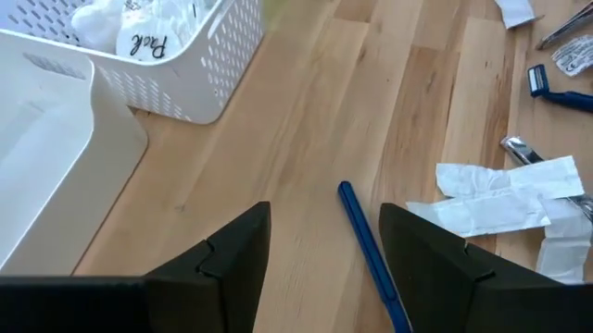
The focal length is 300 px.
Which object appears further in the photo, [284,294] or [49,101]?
[49,101]

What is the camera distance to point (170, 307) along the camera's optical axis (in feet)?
0.13

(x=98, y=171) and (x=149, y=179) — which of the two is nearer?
(x=98, y=171)

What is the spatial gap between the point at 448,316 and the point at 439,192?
0.545 feet

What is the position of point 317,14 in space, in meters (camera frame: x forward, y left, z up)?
(0.309, -0.020, 0.161)

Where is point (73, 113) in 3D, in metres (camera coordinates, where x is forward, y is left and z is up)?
(0.276, 0.209, 0.052)

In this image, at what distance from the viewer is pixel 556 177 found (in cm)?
19.4

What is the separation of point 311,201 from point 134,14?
0.21 metres

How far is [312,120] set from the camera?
254mm

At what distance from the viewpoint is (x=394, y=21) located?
29.5 centimetres

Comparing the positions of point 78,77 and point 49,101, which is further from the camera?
point 49,101

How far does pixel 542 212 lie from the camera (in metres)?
0.18

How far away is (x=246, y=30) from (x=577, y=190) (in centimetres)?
26.5

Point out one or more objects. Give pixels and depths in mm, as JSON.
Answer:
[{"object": "blue stick", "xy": [372, 254], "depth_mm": 198}]

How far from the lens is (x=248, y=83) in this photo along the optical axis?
27.8cm

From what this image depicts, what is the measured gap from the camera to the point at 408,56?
0.897ft

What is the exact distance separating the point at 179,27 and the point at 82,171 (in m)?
0.13

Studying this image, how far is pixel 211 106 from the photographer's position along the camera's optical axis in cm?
24.4
